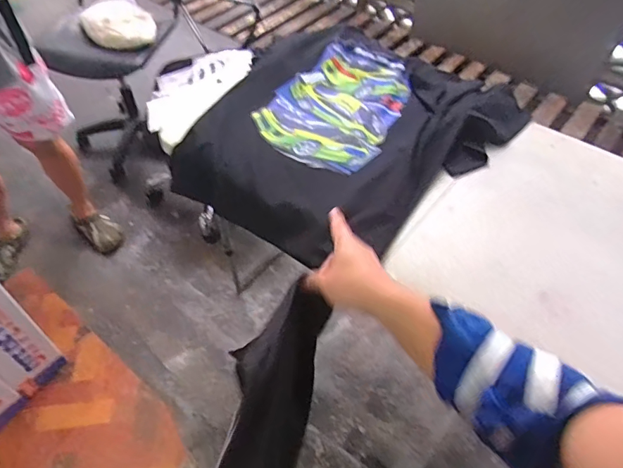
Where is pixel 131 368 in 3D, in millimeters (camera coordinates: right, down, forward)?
(-612, 460, 1525)

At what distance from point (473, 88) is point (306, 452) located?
3.654 feet

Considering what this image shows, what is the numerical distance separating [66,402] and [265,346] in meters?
1.340

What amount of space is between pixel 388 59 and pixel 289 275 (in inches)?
36.31

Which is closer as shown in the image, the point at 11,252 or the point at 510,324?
the point at 510,324

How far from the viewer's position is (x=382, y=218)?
2.841ft

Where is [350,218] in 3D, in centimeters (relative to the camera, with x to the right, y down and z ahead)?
(7.7, -3.0, 86.9)

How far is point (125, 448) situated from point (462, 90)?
1389 millimetres

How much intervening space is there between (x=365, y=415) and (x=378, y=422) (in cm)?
4.4

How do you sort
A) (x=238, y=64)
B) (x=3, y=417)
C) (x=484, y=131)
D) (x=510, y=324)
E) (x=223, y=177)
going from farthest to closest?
(x=238, y=64), (x=3, y=417), (x=484, y=131), (x=223, y=177), (x=510, y=324)

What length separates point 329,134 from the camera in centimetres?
102.7

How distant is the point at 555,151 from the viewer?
102.8 centimetres

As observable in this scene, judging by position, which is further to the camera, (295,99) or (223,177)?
(295,99)

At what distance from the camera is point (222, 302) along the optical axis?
1666 millimetres

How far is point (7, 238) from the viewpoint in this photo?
1803 millimetres

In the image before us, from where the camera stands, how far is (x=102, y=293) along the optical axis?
1.729 m

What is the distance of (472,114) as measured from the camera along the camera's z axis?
103.1 cm

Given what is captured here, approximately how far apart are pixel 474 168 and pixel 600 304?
36.6 cm

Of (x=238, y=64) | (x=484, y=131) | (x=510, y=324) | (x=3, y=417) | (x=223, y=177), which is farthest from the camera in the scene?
(x=238, y=64)

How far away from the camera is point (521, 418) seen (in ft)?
1.148

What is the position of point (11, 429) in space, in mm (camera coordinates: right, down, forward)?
(-935, 609, 1393)

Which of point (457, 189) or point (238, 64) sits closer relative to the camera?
point (457, 189)

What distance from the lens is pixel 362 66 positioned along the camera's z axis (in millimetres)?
1185
